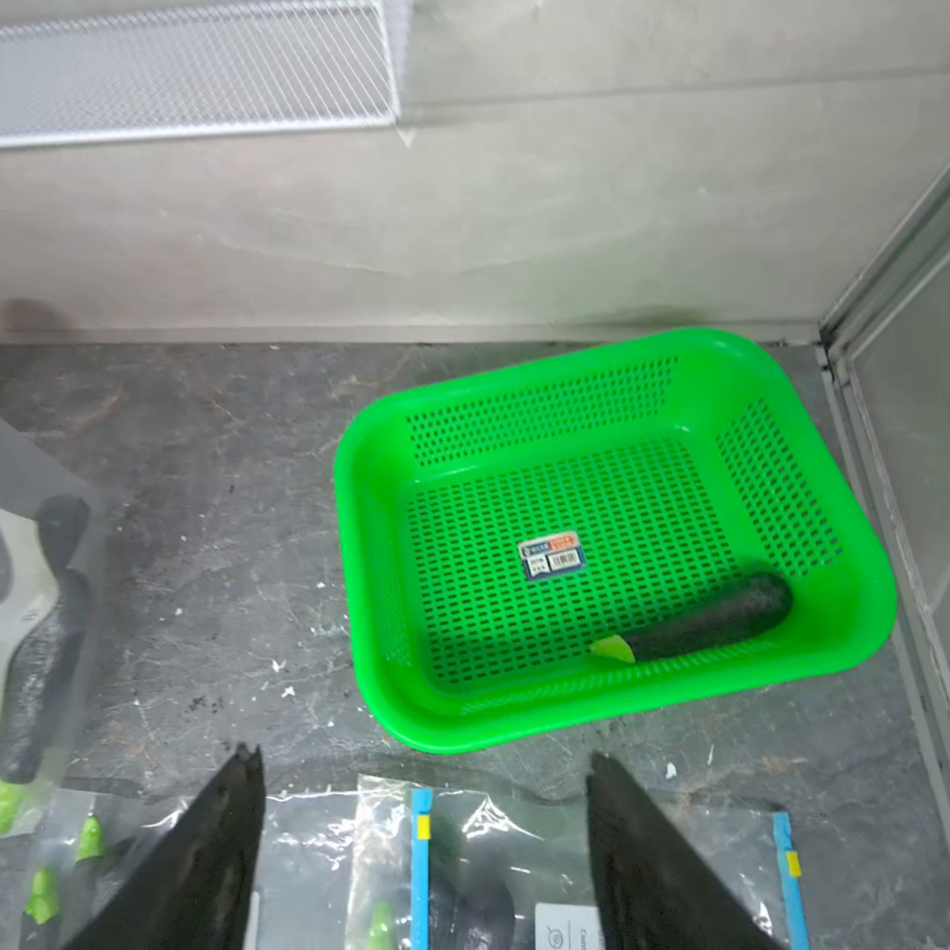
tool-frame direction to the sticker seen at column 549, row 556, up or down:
down
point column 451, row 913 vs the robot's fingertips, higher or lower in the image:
lower
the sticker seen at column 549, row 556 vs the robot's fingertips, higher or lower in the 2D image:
higher
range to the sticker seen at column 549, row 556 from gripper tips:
400 millimeters
